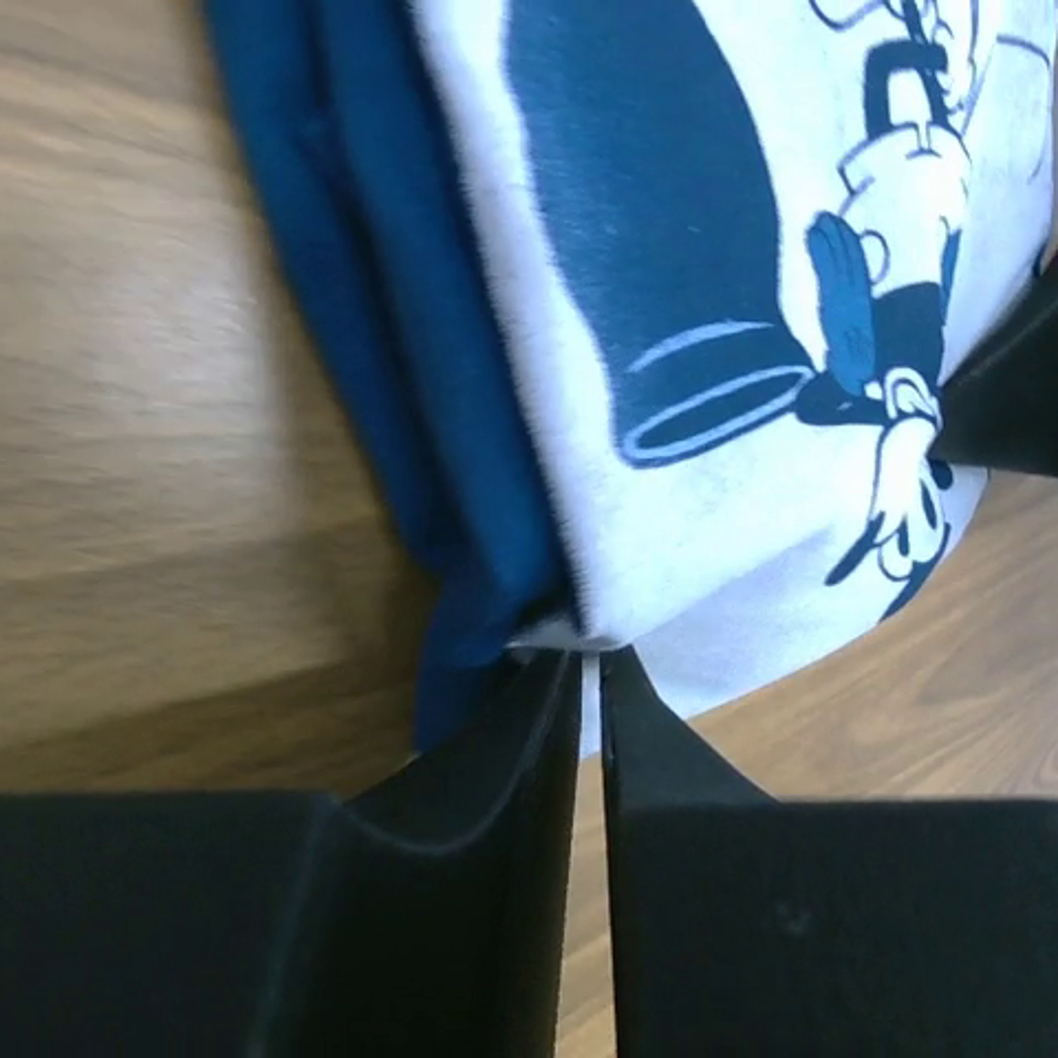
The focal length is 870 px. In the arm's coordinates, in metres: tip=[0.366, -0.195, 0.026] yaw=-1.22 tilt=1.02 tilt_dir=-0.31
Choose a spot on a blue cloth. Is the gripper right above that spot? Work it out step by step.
Blue cloth: pixel (336, 115)
Spot straight below the gripper: (541, 636)
Offset right in the picture ~ -0.043 m
Offset up in the picture ~ 0.077 m
Picture right, in the arm's axes = (cos(yaw), sin(yaw)) = (cos(-1.22), sin(-1.22)) = (0.344, -0.939)
Picture up, in the arm's axes = (-sin(yaw), cos(yaw)) = (0.939, 0.344)
Move = offset right * picture right + offset up * picture up = -0.043 * (0.344, -0.939) + 0.077 * (0.939, 0.344) = (0.058, 0.067) m
New position = tip + move = (0.366, -0.195) + (0.058, 0.067) = (0.424, -0.128) m
Length of the move = sqrt(0.058**2 + 0.067**2) = 0.089 m
Lined up (within 0.02 m)? 0.089 >= 0.02, so no
